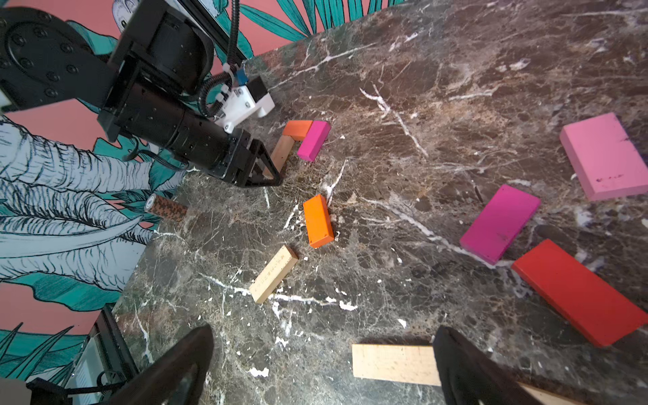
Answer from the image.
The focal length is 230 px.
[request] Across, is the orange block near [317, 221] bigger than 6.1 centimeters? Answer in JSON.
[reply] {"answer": false}
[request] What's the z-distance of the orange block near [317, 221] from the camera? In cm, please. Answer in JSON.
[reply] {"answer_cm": 29.0}
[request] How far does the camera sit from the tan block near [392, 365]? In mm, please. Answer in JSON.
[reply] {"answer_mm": 192}
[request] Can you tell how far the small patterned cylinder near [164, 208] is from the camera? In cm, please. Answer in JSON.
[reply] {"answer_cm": 47.9}
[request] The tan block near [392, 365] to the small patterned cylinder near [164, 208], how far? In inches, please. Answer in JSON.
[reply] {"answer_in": 19.7}
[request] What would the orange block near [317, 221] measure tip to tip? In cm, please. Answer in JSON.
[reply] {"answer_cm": 6.3}
